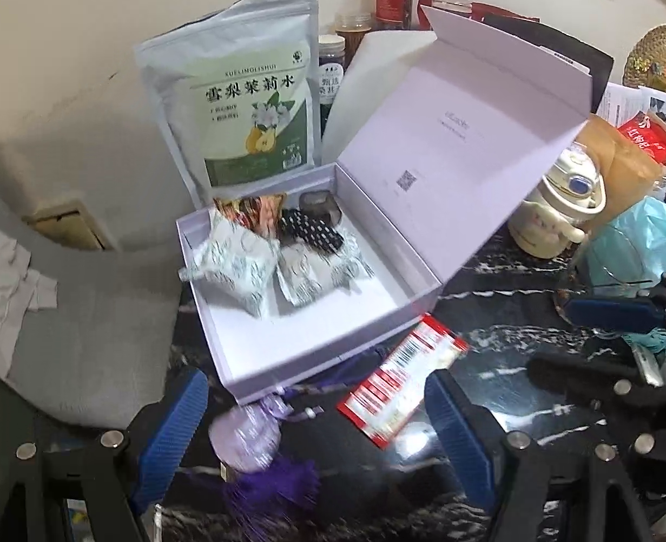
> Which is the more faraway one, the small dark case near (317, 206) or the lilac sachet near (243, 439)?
The small dark case
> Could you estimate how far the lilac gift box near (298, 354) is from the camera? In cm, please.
About 27.5 centimetres
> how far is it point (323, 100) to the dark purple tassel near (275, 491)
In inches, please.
About 19.7 inches
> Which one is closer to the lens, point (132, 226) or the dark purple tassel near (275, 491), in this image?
The dark purple tassel near (275, 491)
